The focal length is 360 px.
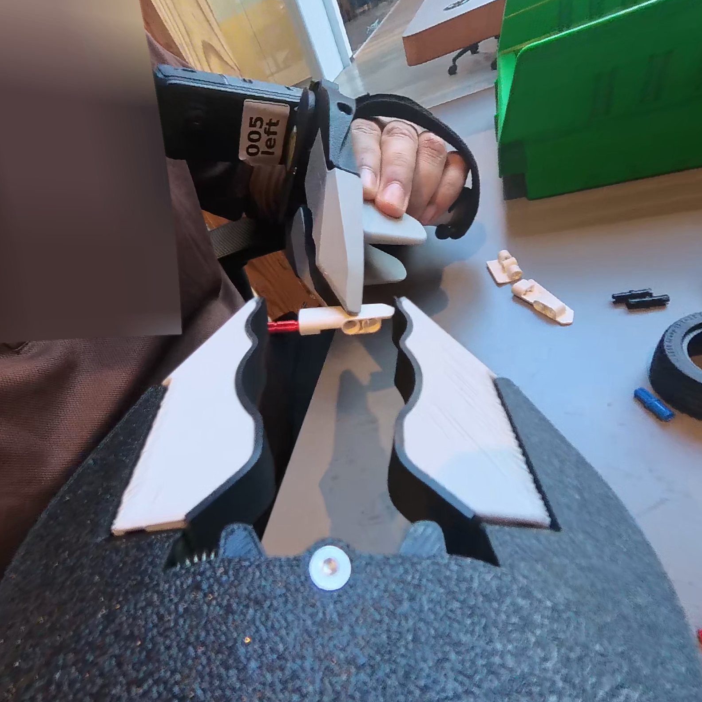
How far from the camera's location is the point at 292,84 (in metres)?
3.85

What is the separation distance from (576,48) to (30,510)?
373mm

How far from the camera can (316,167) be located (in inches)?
6.58

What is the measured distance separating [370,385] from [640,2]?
1.311 ft

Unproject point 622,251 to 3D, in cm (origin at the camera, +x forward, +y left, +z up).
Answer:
(21.7, -15.9, 6.0)

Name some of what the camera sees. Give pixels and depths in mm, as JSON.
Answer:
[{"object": "desk", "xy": [649, 486], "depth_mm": 145}]

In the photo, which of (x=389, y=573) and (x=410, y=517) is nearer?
(x=389, y=573)

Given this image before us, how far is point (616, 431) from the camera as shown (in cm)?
16.0

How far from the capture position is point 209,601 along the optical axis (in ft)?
0.16

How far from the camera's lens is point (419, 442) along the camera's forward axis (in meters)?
0.08

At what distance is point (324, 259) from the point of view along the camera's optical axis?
0.14m

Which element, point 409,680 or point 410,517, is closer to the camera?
point 409,680

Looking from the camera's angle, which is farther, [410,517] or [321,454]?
[321,454]

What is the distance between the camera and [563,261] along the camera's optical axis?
0.749 feet

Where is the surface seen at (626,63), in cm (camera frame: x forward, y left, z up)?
(19.3, -14.6, 15.5)

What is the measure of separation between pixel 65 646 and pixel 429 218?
23.0cm

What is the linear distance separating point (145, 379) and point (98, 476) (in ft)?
0.65

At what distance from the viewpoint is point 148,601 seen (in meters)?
0.05
